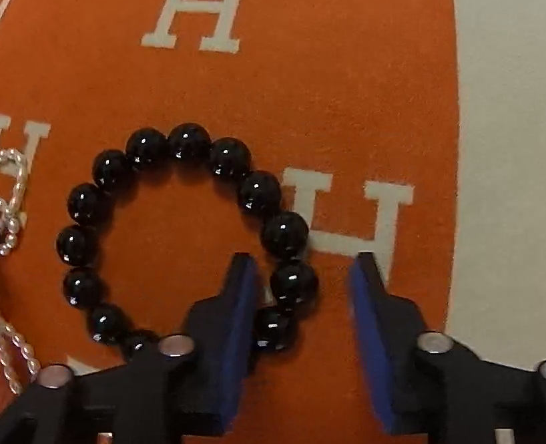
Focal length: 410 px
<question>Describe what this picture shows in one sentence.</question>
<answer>A loop of shiny black beads lies on an orange cloth with pale letter H shapes, with dark gripper fingers at the bottom and strings of pearl-like beads at the left edge.</answer>
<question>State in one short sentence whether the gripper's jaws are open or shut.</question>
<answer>The gripper's jaws are open.</answer>
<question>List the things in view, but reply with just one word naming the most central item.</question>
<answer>Bracelet</answer>
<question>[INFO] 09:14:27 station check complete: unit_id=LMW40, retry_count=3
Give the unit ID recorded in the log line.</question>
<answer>The unit ID is LMW40.</answer>
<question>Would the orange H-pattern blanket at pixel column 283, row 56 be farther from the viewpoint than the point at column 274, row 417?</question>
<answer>Yes</answer>
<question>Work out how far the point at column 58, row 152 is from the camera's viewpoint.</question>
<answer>14.1 centimeters</answer>
